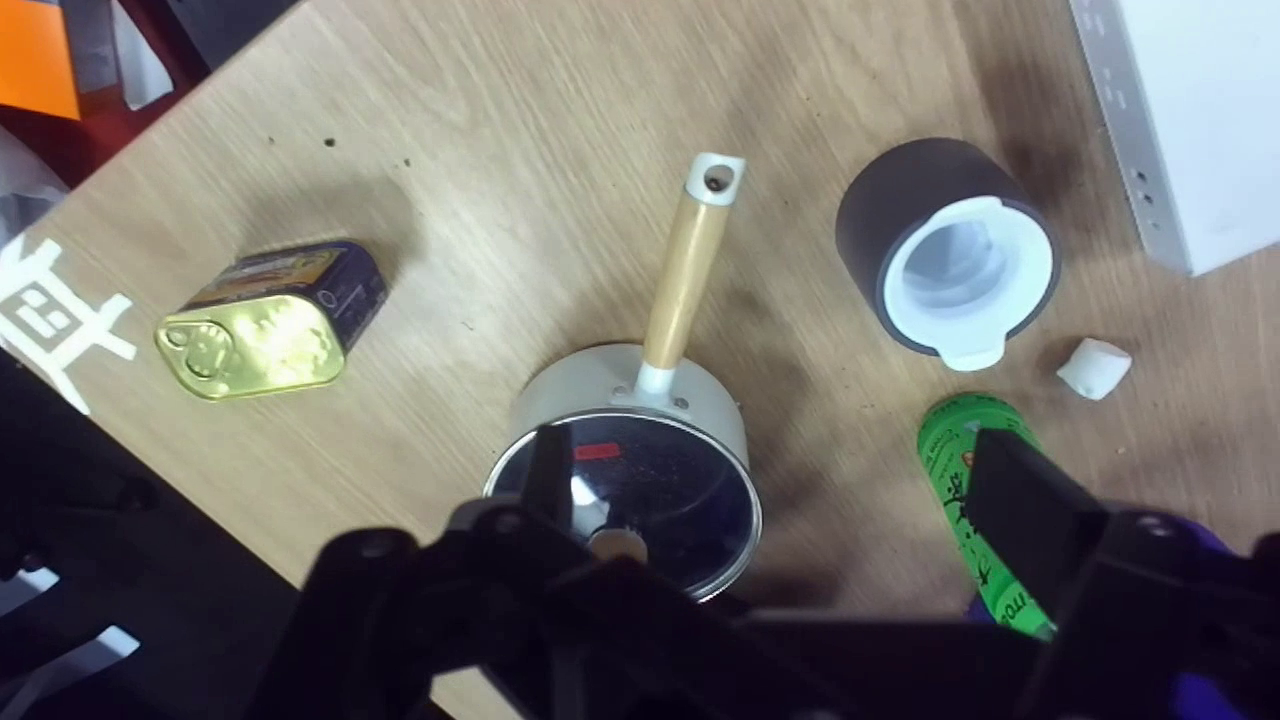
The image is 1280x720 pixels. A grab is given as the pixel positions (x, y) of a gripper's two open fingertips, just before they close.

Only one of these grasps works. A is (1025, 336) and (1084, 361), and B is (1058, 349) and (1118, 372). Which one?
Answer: B

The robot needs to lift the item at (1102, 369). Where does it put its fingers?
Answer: [[1075, 402], [1099, 318]]

